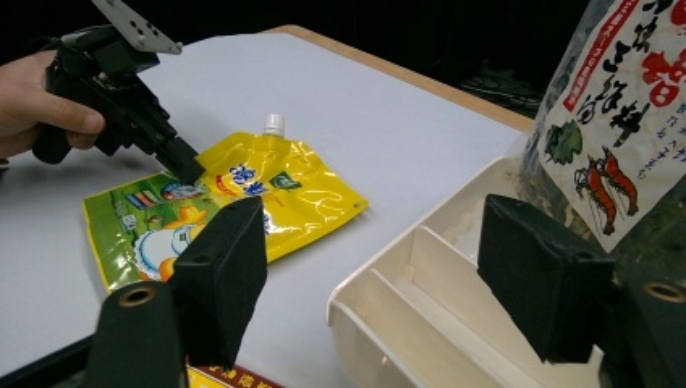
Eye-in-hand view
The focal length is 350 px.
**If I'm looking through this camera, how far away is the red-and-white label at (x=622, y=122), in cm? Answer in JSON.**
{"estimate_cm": 17.3}

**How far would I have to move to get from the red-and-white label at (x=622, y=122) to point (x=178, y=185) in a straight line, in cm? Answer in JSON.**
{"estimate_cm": 32.1}

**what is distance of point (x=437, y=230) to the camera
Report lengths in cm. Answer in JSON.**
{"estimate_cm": 26.4}

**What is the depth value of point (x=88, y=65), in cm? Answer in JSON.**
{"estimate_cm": 28.2}

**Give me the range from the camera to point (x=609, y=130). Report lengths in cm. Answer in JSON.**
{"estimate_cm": 18.0}

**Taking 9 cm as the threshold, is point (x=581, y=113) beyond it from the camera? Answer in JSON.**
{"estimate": true}

